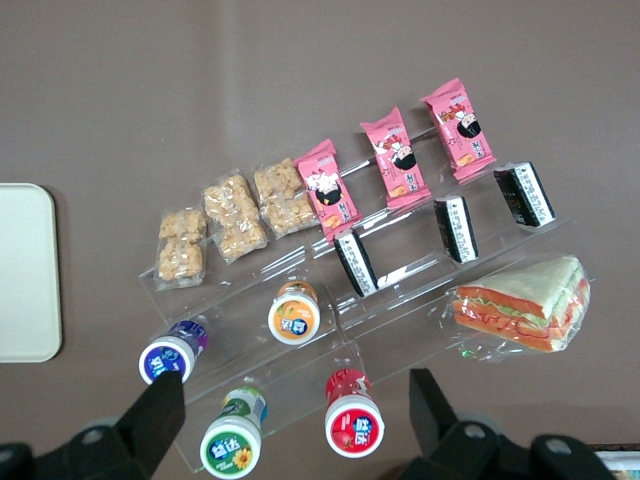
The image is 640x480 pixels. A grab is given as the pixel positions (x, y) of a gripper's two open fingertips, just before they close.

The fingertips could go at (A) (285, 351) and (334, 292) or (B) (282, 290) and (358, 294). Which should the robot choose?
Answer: A

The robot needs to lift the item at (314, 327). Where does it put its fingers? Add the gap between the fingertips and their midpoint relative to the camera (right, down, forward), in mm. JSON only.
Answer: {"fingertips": [[263, 304], [327, 319]], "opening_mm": 75, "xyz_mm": [-33, 81, 439]}

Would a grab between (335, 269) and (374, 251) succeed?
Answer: Yes

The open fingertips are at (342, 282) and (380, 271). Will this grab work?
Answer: Yes

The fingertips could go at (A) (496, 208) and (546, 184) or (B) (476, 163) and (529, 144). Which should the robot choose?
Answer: A

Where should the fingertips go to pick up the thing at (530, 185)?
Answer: [[501, 228], [543, 167]]

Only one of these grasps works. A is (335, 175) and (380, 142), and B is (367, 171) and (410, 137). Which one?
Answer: B

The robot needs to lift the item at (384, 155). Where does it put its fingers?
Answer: [[369, 172], [415, 153]]

